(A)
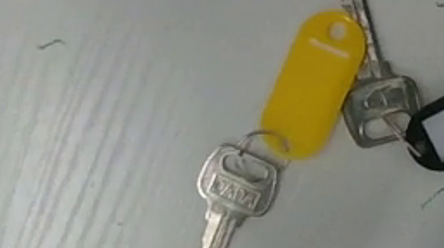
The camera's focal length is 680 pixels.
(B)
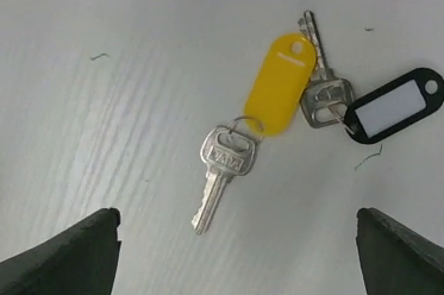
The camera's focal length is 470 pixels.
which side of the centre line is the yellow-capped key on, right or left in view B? right
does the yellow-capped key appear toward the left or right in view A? right
